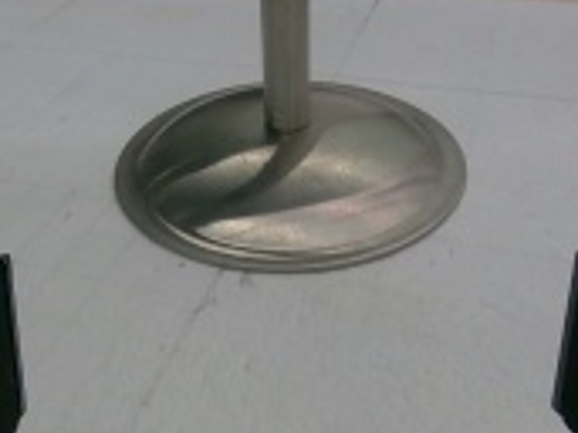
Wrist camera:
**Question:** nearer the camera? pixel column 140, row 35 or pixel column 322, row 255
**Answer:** pixel column 322, row 255

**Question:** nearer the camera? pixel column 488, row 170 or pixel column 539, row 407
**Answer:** pixel column 539, row 407

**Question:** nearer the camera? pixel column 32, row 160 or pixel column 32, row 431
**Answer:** pixel column 32, row 431

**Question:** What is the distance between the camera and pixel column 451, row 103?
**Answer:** 36.5 centimetres

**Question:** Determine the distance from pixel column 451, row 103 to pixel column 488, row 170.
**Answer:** 6.0 centimetres

